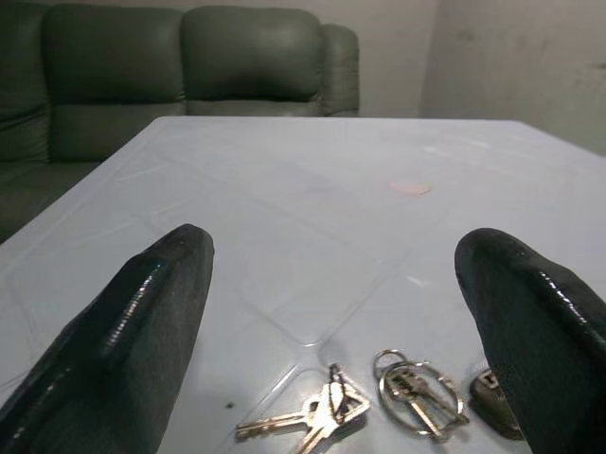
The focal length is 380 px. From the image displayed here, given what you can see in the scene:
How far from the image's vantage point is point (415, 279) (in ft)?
0.948

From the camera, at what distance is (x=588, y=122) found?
881mm

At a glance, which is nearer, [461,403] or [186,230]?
[186,230]

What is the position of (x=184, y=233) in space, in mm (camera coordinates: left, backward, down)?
(28, -91, 3)

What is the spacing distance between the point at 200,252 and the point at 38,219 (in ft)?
1.138

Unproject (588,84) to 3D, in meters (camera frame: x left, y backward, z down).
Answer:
(-0.656, -0.880, -0.314)

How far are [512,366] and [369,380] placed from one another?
0.449 feet

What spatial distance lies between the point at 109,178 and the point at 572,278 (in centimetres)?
48.1

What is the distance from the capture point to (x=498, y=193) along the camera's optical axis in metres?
0.460

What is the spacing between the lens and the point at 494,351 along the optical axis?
84 millimetres

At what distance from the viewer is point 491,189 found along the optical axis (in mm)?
468

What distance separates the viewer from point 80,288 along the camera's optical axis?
26.4cm

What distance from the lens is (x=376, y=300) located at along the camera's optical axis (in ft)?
0.870

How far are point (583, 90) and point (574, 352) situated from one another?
3.546 ft

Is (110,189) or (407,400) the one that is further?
(110,189)

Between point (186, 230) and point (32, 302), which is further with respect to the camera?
point (32, 302)

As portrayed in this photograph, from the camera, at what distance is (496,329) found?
0.271ft

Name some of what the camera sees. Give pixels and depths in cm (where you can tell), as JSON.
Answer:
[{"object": "key ring", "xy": [418, 389]}, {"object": "dark fob", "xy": [492, 405], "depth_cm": 18.5}]
